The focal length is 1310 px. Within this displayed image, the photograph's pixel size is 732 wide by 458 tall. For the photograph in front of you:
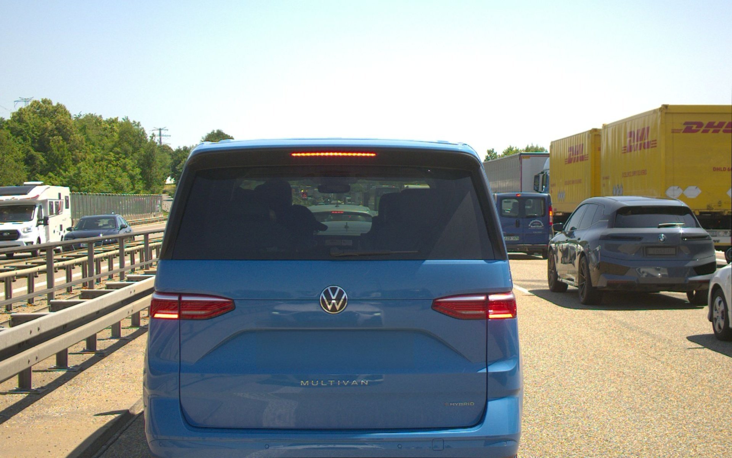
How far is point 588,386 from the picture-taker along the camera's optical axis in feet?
37.2

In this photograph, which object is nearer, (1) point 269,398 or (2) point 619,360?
(1) point 269,398

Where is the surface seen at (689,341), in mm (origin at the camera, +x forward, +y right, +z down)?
(15156, 3783, 1342)

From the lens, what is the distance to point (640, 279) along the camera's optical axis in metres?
19.4

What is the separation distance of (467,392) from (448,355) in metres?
0.19

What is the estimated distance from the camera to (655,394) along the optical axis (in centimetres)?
1080

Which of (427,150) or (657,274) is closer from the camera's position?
(427,150)

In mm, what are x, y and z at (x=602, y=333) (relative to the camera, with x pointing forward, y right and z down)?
(15919, 2912, 1322)

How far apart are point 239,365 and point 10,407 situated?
4022 millimetres

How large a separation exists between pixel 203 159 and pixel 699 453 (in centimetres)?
401

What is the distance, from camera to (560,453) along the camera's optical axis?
8.21m

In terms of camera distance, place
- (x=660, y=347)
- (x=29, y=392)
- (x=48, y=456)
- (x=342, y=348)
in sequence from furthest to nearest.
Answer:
(x=660, y=347) → (x=29, y=392) → (x=48, y=456) → (x=342, y=348)

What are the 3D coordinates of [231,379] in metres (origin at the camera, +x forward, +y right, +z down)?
(6.10, -0.62, 0.72)

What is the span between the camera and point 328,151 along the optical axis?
6.16m

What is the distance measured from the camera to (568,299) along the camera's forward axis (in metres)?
21.2

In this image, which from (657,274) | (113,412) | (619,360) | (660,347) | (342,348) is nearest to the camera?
(342,348)

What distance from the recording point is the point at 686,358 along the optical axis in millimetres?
13323

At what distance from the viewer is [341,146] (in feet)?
21.7

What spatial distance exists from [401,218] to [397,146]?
55 centimetres

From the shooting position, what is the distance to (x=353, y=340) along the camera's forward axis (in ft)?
20.0

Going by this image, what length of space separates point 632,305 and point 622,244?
3.94 ft

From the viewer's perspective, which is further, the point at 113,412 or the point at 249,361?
the point at 113,412

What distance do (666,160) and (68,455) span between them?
2739 centimetres
